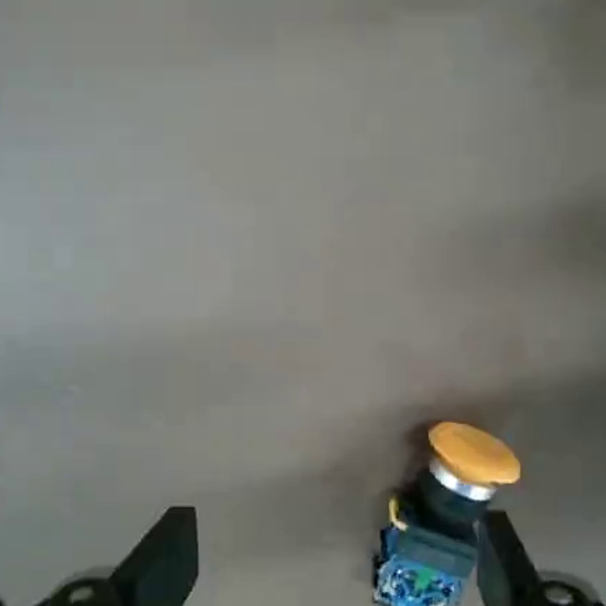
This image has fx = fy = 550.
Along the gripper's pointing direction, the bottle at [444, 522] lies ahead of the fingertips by 5.4 centimeters.
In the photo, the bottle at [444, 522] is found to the right of the gripper.
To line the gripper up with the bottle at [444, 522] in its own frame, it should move 3.7 centimeters to the right and 2.5 centimeters down.
